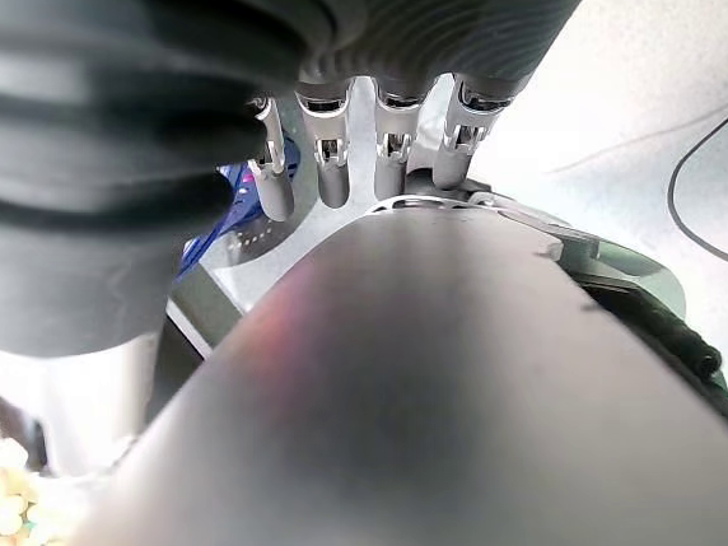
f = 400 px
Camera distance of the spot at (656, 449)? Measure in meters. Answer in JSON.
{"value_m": 0.063}
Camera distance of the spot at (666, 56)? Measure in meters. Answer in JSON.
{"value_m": 0.585}
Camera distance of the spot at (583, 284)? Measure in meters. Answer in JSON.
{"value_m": 0.121}
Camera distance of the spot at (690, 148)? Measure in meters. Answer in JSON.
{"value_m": 0.602}
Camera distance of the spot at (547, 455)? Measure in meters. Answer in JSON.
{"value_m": 0.061}
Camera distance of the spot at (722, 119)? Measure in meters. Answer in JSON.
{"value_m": 0.590}
